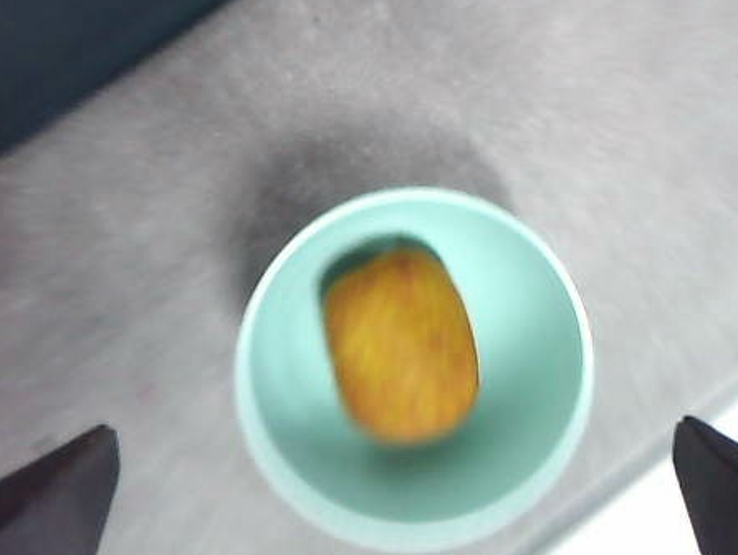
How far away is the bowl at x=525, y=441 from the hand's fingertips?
approximately 168mm
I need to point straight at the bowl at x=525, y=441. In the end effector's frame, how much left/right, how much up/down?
46mm right, 90mm down
